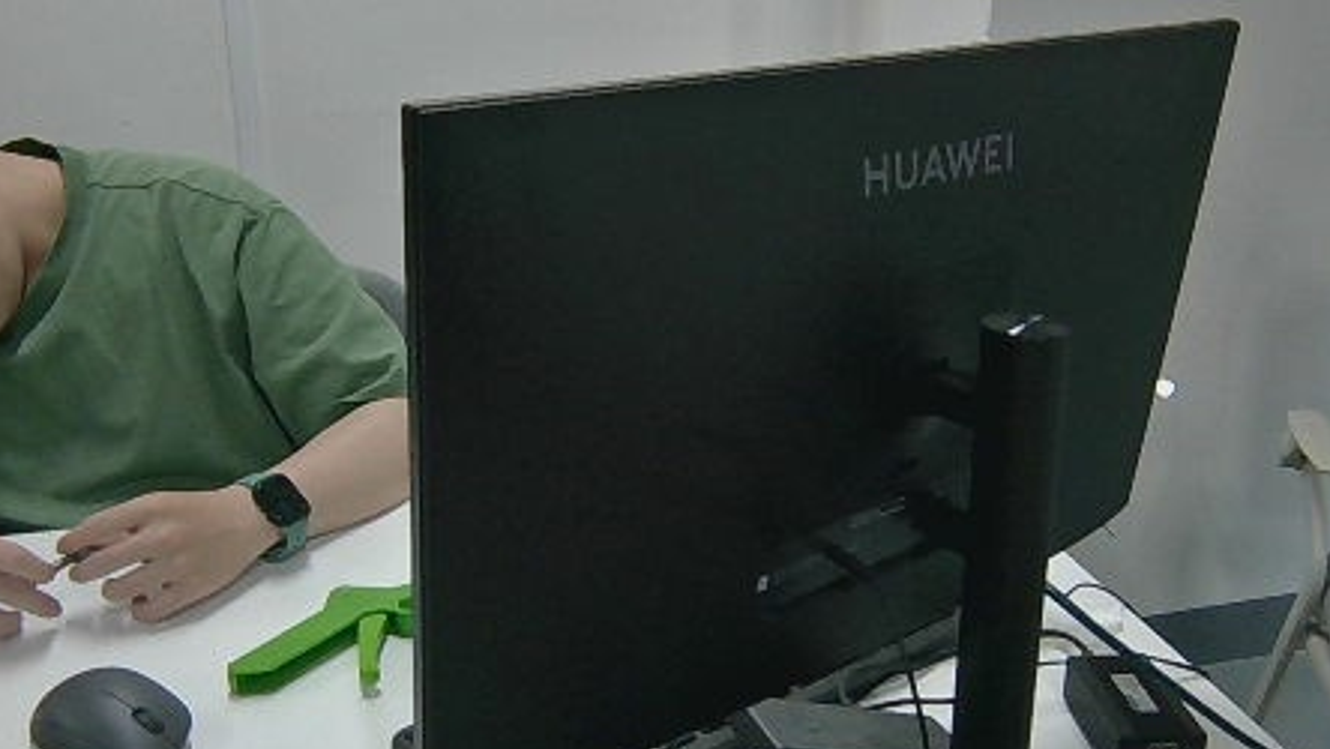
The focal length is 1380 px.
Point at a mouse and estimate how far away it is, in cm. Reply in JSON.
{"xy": [112, 720], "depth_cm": 85.3}
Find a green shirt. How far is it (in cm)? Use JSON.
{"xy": [187, 340], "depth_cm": 122.6}
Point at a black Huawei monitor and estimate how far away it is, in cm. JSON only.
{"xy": [699, 295], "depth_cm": 57.1}
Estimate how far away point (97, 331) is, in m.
1.216
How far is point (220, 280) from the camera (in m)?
1.219
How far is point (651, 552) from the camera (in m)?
0.612
